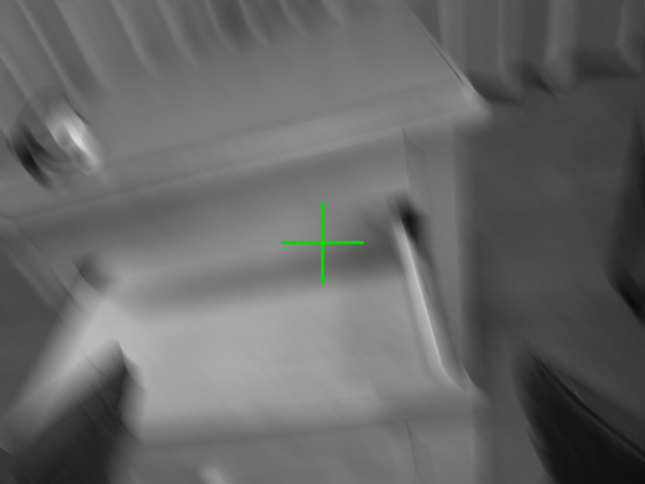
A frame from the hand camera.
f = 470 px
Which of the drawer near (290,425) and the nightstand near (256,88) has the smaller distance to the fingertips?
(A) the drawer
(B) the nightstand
(A) the drawer
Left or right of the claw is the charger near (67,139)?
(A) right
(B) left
(B) left
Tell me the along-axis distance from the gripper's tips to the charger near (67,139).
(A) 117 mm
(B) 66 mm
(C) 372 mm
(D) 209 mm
(C) 372 mm
